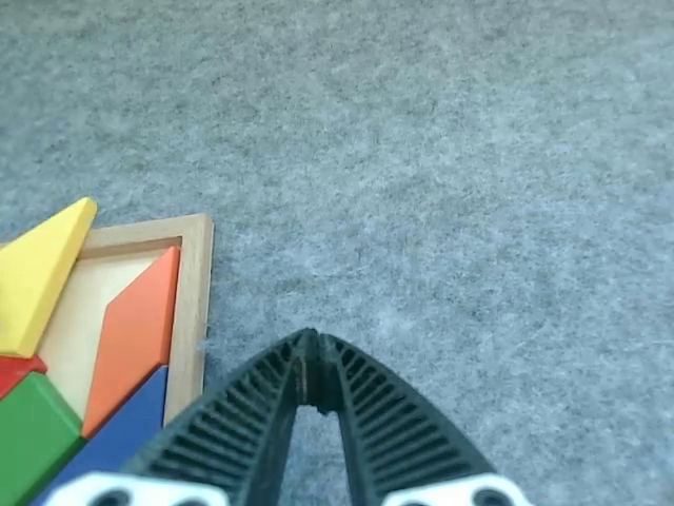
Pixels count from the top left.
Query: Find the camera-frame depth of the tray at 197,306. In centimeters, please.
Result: Maybe 18.0 centimeters.
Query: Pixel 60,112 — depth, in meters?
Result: Roughly 0.255 meters from the viewpoint.
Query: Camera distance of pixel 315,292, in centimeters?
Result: Looks like 18.4 centimeters.
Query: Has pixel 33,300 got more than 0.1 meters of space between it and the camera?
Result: Yes.
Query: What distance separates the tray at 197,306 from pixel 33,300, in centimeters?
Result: Approximately 6.4 centimeters.
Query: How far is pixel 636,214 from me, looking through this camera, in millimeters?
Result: The camera is 181 millimeters from pixel 636,214.
